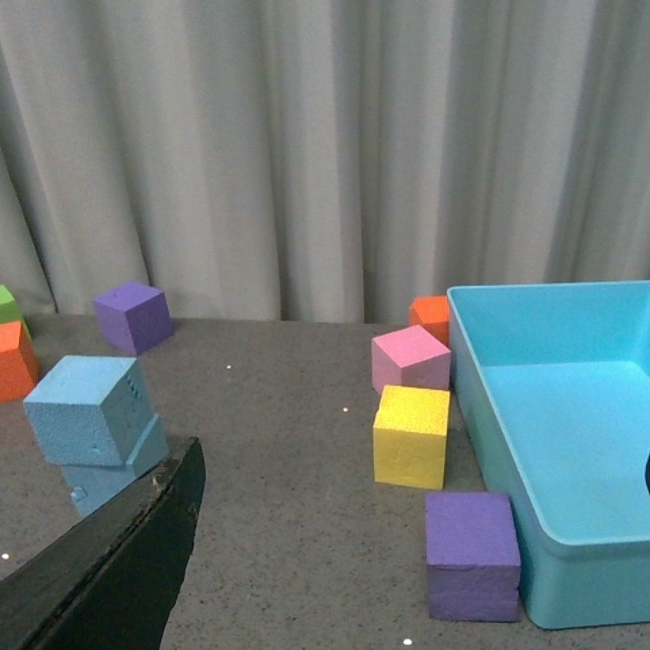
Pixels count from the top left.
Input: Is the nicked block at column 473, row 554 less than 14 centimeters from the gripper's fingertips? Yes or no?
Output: no
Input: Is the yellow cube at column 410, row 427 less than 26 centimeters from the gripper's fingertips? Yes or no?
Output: no
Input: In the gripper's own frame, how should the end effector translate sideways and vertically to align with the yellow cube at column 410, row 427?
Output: right 2.3 centimeters, down 21.0 centimeters
